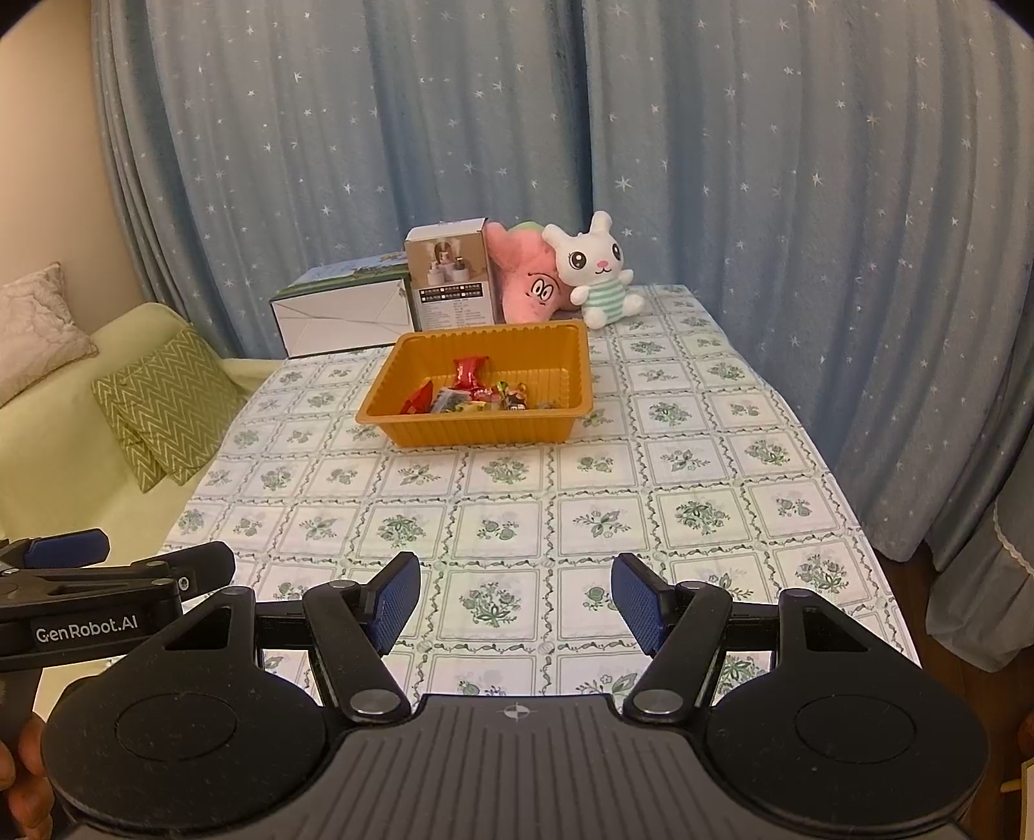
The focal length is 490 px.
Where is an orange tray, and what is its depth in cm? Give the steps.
Position in the image: (578, 361)
Opposite edges: (367, 393), (591, 380)
Size in pixels = √((591 - 367)² + (393 - 380)²) = 224 px
Physical size ≈ 27.1 cm
Depth = focal length × physical size / size in pixels = 490 × 27.1 / 224 = 59.3 cm
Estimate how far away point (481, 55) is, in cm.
73.6
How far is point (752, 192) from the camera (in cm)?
78.5
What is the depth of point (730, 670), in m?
0.295
